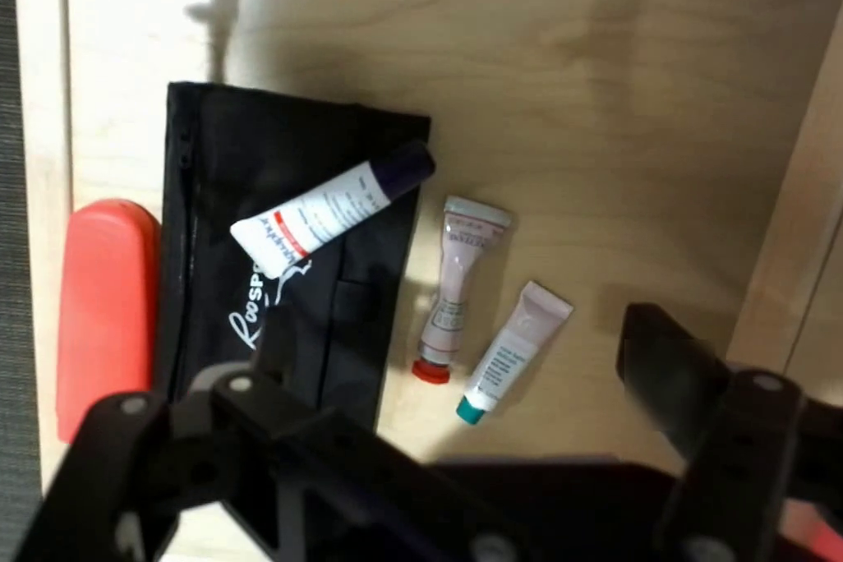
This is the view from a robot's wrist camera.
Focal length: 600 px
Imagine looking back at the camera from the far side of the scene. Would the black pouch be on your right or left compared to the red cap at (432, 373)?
right
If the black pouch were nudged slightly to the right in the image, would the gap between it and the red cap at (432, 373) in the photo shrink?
yes
